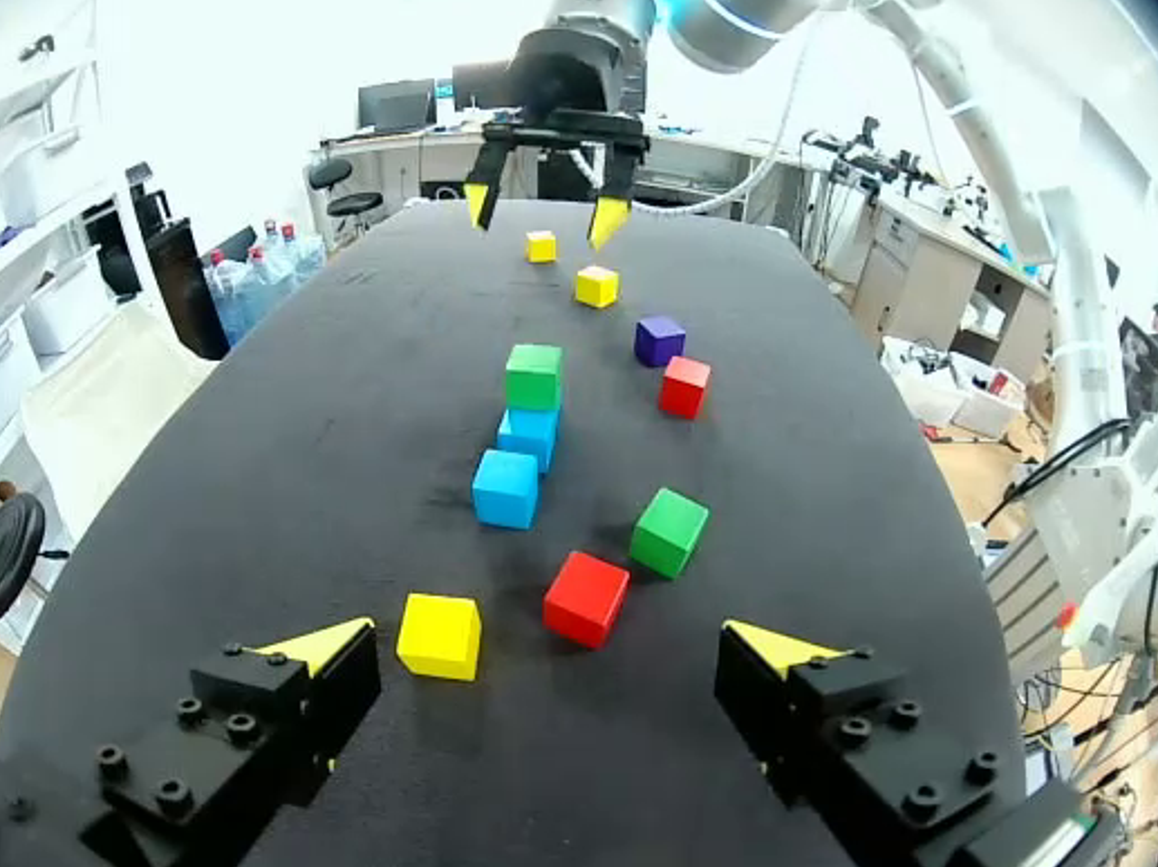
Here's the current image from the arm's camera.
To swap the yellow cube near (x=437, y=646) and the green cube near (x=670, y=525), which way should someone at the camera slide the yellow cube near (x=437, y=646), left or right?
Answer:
right
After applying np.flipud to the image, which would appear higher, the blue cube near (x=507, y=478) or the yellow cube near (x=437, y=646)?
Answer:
the yellow cube
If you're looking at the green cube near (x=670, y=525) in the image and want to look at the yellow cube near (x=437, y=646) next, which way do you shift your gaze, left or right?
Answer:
left
